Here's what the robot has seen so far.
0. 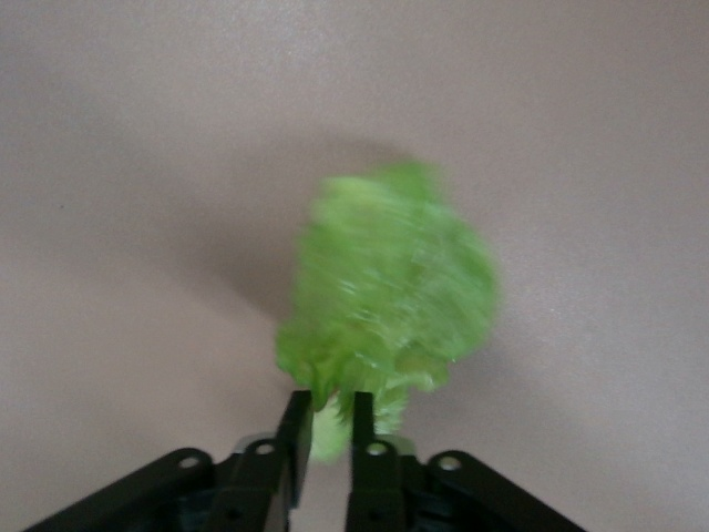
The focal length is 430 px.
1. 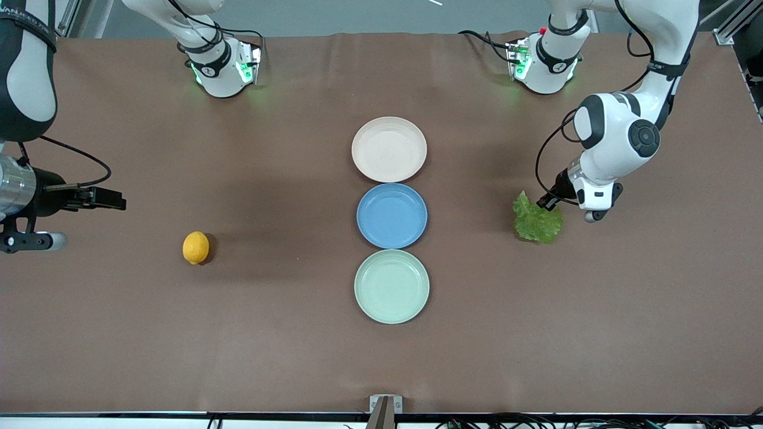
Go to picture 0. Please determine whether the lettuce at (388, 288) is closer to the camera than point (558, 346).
yes

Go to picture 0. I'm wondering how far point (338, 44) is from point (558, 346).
7.5 in

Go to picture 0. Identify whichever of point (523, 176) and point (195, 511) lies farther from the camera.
point (523, 176)

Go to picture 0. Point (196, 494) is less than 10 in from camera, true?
yes

